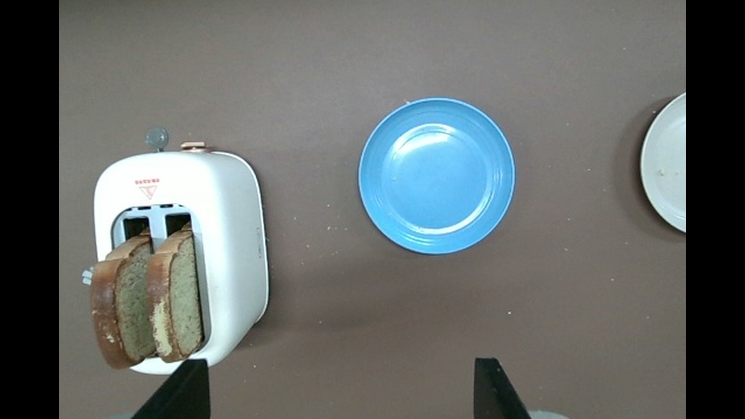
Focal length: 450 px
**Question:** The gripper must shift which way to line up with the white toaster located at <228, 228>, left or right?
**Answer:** Left.

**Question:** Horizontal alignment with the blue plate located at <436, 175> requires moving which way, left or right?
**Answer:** Right.

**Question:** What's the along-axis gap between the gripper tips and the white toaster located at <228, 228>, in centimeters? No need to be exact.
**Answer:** 29 centimeters.

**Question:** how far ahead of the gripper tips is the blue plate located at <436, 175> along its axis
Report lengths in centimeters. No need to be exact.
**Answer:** 43 centimeters.

